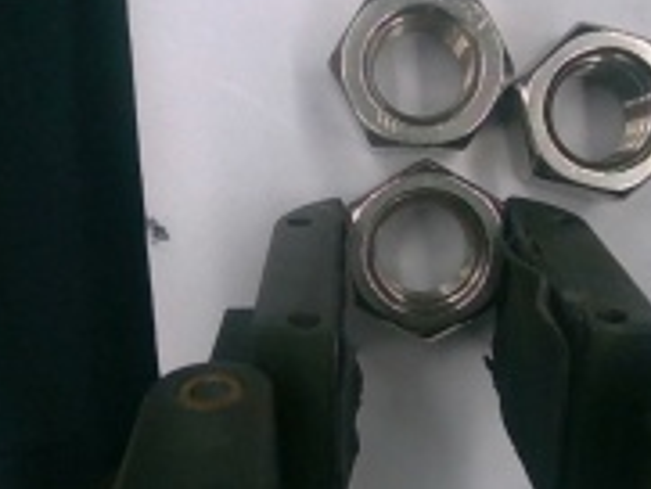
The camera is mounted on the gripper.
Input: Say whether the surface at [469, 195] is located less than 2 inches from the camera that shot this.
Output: No
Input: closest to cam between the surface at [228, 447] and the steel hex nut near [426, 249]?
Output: The surface at [228, 447] is closest.
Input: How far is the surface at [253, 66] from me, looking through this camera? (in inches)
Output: 4.3 inches.
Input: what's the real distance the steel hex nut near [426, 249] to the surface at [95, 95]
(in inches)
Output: Around 3.2 inches.
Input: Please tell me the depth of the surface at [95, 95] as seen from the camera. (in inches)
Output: Depth: 5.8 inches.
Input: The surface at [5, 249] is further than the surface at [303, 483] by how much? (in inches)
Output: By about 3.3 inches.
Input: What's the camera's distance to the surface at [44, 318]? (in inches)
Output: Close to 6.2 inches.
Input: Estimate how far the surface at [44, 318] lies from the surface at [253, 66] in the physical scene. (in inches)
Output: They're about 3.1 inches apart.
